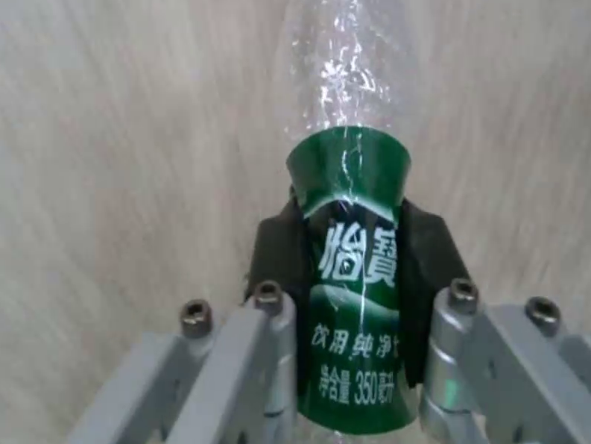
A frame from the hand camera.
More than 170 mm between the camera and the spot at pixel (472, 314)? No.
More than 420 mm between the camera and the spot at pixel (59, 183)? No.
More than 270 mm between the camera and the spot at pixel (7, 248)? No.
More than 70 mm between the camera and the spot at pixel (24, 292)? Yes.
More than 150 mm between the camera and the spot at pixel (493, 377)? No.
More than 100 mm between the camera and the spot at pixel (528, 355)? No.
